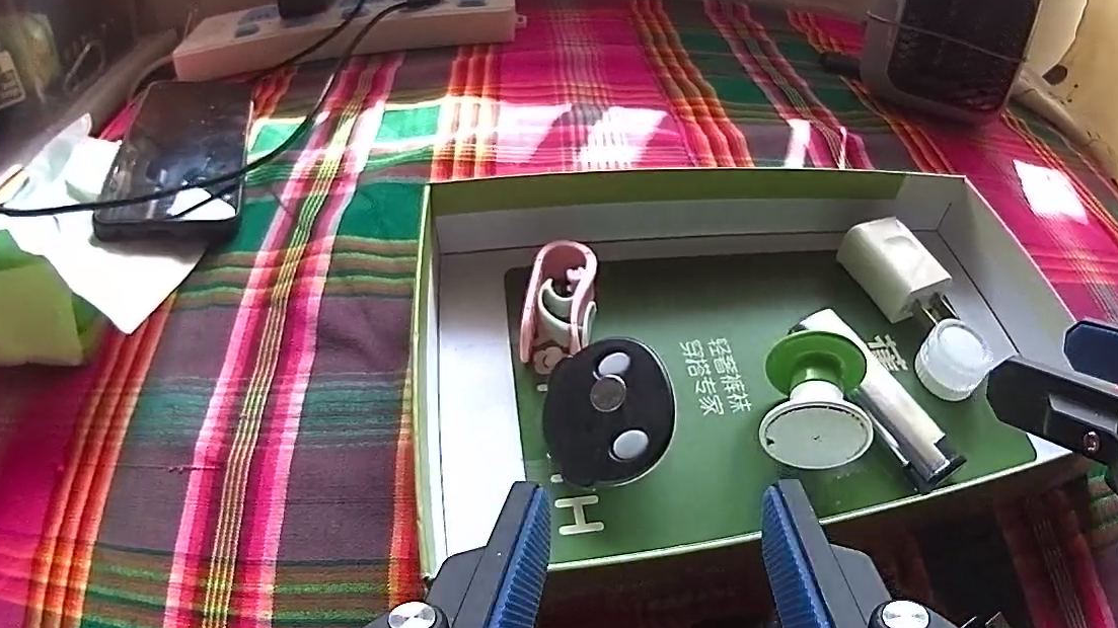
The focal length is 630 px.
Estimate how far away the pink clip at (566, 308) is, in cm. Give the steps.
Physical size ≈ 2.3 cm
Edges: (524, 302), (593, 313)
Size in the image = √((593 − 524)² + (313 − 302)²) = 70 px
Depth = focal length × physical size / size in the image = 630 × 2.3 / 70 = 20.7 cm
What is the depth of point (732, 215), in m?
0.256
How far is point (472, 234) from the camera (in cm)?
23.3
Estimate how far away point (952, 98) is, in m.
0.375
